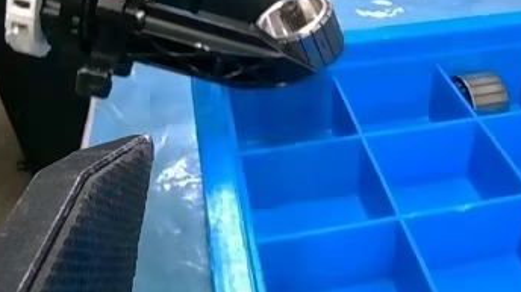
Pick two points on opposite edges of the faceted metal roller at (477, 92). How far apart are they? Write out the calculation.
Actual span ≈ 2.1 cm
Endpoints: (459, 92), (506, 92)
Span in pixels = 506 − 459 = 47 px
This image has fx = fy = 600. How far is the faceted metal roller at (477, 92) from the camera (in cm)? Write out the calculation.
Distance from the camera = focal length × actual span ÷ span in pixels = 600 × 2.1 ÷ 47 = 26.8 cm
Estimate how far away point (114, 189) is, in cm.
8.6
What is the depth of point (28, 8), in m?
0.220
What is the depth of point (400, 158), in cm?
25.8
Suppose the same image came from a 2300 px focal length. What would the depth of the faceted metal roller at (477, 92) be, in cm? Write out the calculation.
Distance from the camera = focal length × actual span ÷ span in pixels = 2300 × 2.1 ÷ 47 = 102.8 cm
